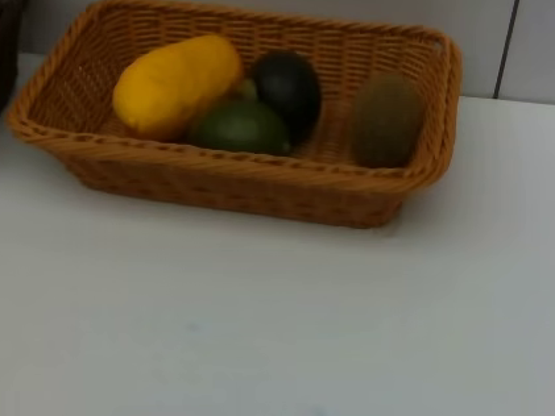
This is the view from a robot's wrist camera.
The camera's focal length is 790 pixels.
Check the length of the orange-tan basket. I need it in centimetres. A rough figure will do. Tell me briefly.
Around 30 centimeters, longest side.
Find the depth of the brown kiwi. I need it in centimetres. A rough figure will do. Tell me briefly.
Maybe 56 centimeters.
